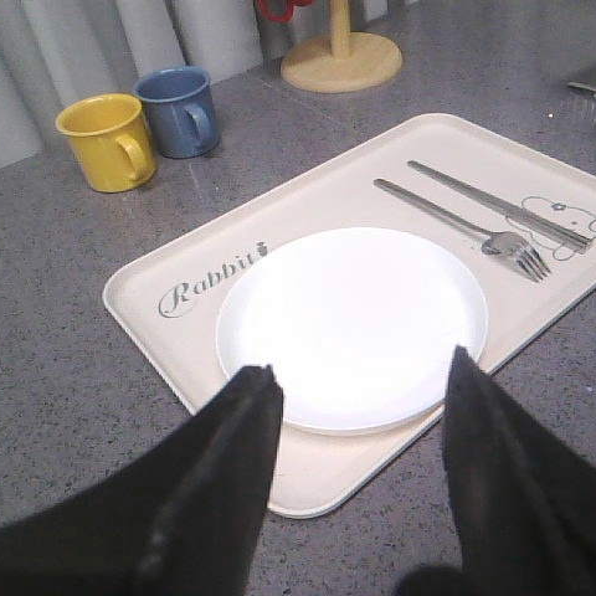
If I push the blue mug at (x=175, y=96) from its left side, will it move toward the centre or away from the centre of the photo?
toward the centre
Say someone nudges the yellow mug at (x=103, y=127) straight toward the middle of the picture. Would it slide right or left?
right
